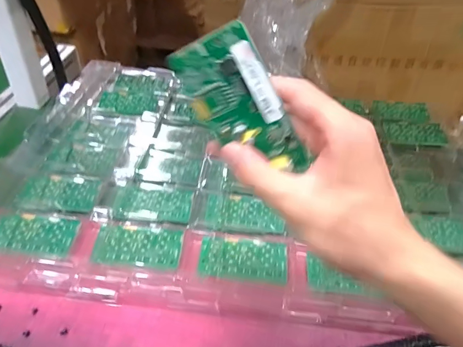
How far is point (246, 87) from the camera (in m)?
0.217
